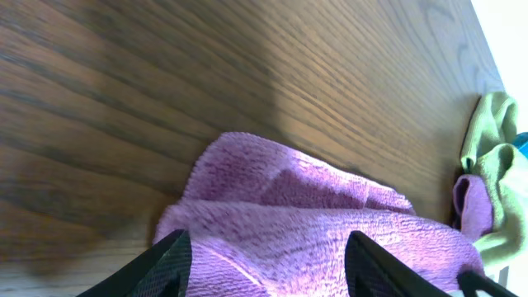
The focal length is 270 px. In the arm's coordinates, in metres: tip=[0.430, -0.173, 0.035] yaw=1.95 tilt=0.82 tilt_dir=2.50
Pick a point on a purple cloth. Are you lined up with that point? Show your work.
Purple cloth: pixel (473, 209)
Spot straight below the gripper: (227, 227)
Gap right in the image ≈ 0.411 m
Gap up in the image ≈ -0.068 m (measured in the arm's xy plane; from this camera angle, the point appears above the landing spot)
Image right, in the arm's axes = (cos(yaw), sin(yaw)) = (cos(1.95), sin(1.95)) = (-0.370, 0.929)
Image up, in the arm's axes = (-sin(yaw), cos(yaw)) = (-0.929, -0.370)
Move = gap right · image right + gap up · image up = 0.411 · (-0.370, 0.929) + (-0.068) · (-0.929, -0.370) = (-0.089, 0.407) m
New position = tip + move = (0.430, -0.173) + (-0.089, 0.407) = (0.341, 0.234) m
Length of the move = √((-0.089)² + 0.407²) = 0.417 m
Lined up (within 0.02 m)? 0.417 ≥ 0.02, so no
